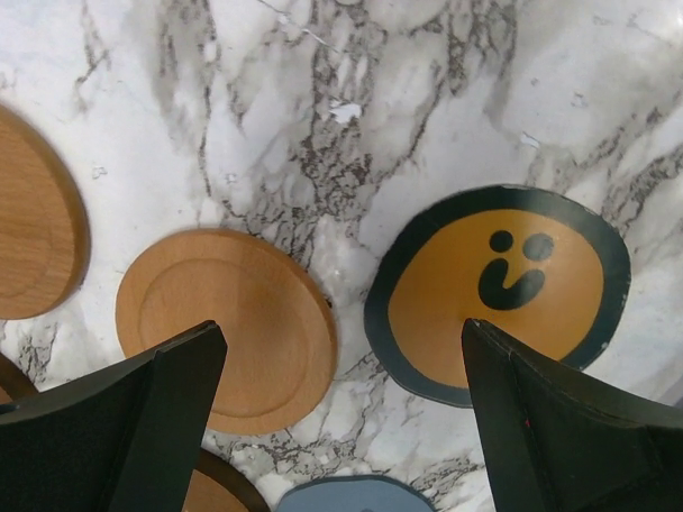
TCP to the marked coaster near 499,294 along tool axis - 1 cm.
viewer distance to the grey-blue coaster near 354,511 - 20 cm.
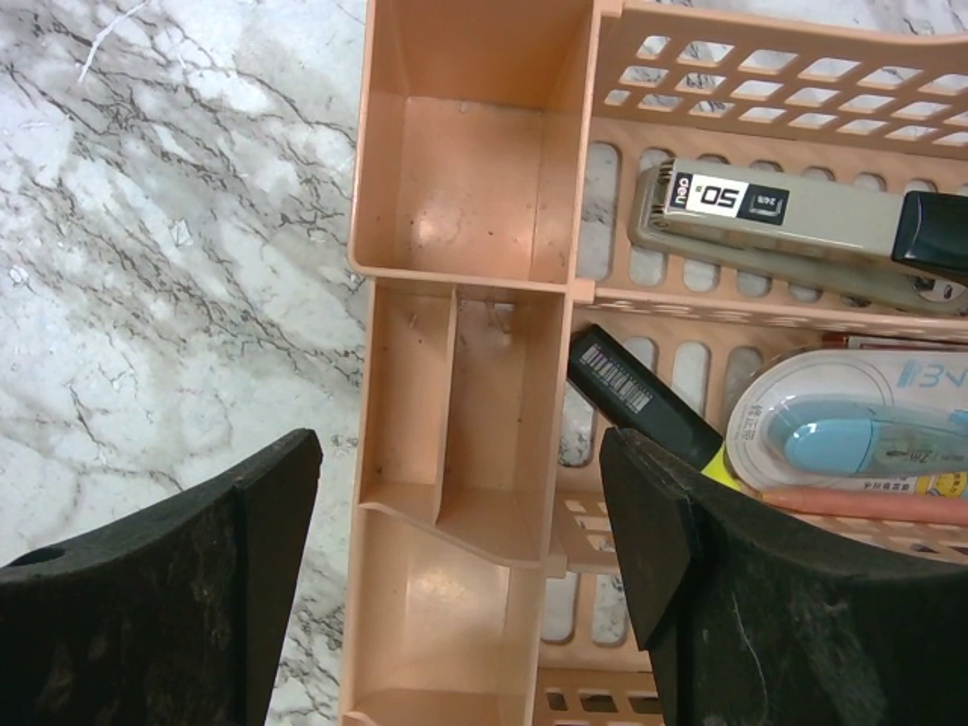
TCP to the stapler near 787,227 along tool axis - 9 cm.
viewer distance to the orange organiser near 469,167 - 25 cm.
